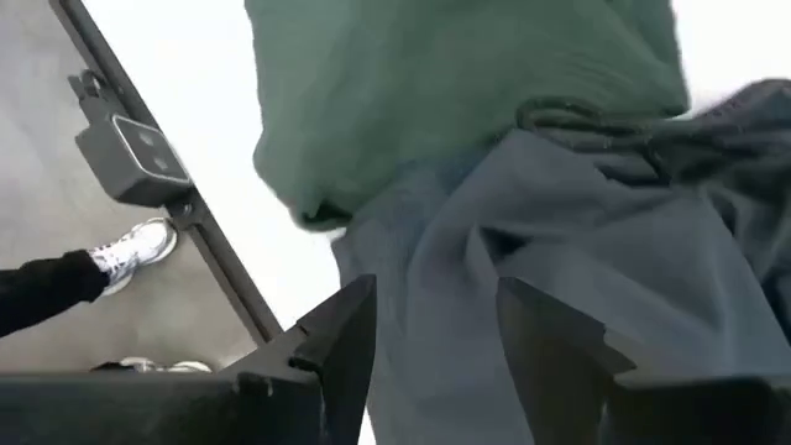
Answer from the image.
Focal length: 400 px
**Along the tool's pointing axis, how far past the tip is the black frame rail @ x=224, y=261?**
Approximately 15.5 centimeters.

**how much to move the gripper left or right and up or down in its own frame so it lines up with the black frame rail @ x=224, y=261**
Move the gripper 13.3 centimeters left and 6.6 centimeters down.

